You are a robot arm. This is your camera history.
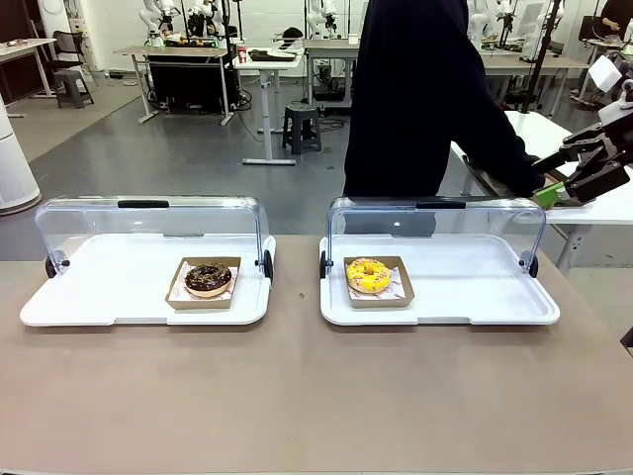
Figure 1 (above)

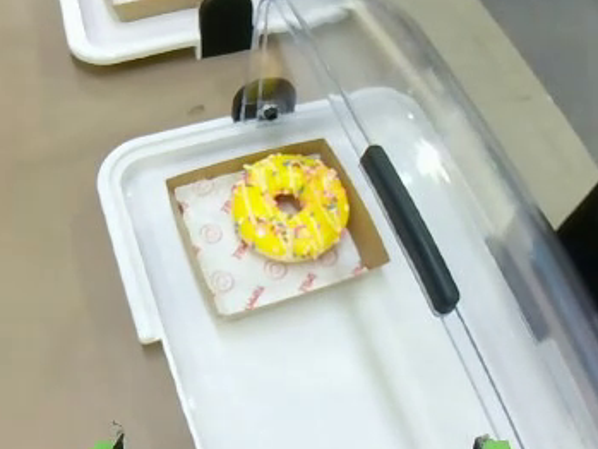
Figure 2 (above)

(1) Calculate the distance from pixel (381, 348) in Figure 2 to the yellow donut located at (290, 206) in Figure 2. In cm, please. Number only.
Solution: 13.2
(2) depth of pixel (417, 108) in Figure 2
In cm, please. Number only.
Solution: 37.8
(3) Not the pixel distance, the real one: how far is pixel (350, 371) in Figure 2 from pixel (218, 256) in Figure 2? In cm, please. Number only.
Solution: 13.8
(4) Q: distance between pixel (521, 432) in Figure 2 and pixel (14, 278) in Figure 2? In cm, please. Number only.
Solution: 39.6
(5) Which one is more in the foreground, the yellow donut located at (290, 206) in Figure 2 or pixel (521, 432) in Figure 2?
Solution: pixel (521, 432) in Figure 2
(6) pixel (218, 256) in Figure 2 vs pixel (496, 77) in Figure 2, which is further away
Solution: pixel (496, 77) in Figure 2
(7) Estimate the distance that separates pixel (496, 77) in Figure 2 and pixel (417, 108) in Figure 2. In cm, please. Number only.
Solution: 170.7
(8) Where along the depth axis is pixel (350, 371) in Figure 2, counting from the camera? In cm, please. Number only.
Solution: 45.7
